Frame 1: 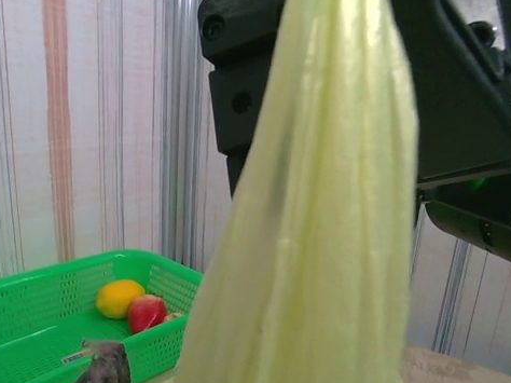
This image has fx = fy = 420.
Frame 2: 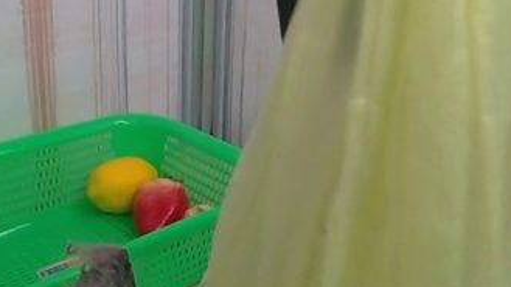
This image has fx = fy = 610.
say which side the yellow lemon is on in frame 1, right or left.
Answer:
left
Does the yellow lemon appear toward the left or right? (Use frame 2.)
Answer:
left
